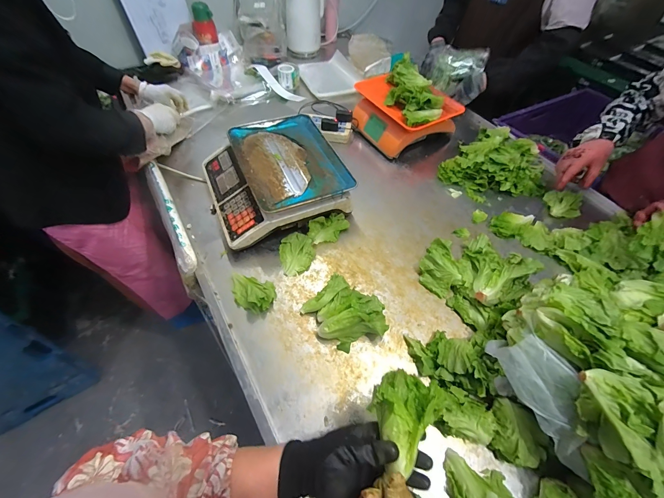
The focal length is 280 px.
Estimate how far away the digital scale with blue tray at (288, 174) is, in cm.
73.7
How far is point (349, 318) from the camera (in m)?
0.53
